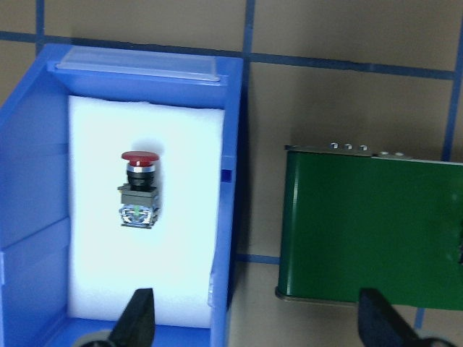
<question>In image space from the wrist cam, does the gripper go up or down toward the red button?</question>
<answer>Up</answer>
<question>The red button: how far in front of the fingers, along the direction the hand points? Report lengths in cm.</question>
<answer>21.0 centimetres</answer>
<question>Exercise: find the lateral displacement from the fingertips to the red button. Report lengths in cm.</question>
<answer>11.6 centimetres left</answer>
